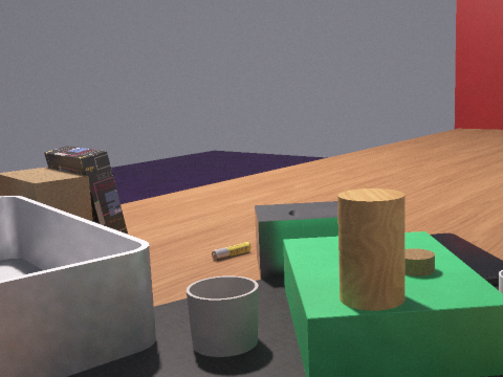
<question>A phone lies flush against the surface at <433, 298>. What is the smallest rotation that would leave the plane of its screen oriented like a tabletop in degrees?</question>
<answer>0°.</answer>
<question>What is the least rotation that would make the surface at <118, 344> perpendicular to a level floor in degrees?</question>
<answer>0°.</answer>
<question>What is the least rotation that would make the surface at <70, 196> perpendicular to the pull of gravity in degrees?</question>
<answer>90°.</answer>
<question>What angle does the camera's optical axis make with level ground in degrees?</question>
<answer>10°.</answer>
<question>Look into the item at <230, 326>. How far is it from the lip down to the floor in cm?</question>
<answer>3 centimeters.</answer>
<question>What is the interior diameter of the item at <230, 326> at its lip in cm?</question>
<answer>5 centimeters.</answer>
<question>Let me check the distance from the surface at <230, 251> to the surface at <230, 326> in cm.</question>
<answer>23 centimeters.</answer>
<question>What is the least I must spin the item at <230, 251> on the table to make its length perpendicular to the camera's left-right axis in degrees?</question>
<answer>52°.</answer>
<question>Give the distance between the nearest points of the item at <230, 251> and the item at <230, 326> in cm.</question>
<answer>18 centimeters.</answer>
